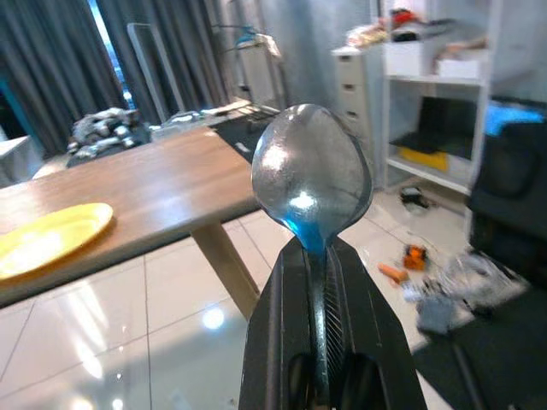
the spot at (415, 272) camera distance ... 119.1 cm
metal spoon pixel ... (309, 175)
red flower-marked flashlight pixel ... not in this picture
